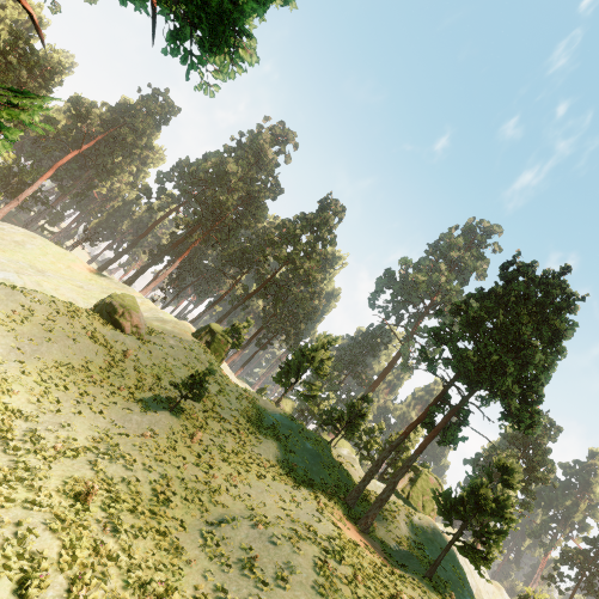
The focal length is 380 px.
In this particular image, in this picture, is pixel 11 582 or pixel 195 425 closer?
pixel 11 582

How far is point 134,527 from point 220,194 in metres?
53.0

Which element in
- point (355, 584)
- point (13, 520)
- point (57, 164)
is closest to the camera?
point (13, 520)

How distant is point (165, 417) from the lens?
73.1 ft

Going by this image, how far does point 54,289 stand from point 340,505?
37896mm

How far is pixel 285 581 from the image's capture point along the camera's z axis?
13878 millimetres

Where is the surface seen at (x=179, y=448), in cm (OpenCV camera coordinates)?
(-638, 809, 2063)

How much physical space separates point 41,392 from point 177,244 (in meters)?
49.4

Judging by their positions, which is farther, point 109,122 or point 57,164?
point 109,122

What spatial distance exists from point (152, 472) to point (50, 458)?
4.12 metres

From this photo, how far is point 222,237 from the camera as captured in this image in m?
65.6

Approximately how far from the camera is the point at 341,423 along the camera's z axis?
113 ft

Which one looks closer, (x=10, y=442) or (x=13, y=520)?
(x=13, y=520)

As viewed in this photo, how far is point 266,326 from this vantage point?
6552 centimetres

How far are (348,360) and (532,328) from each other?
5318 centimetres

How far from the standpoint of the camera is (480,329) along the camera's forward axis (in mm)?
28044

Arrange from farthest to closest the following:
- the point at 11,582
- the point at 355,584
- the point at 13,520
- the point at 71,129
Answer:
the point at 71,129 > the point at 355,584 > the point at 13,520 > the point at 11,582

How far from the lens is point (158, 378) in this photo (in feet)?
92.0

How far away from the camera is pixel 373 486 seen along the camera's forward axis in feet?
118

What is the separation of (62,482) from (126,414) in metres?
6.63

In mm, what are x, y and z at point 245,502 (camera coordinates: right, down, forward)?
(-2648, 10243, 19022)

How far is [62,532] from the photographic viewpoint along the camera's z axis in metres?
11.8

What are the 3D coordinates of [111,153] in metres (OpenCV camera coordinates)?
(-32.57, -25.34, 69.03)
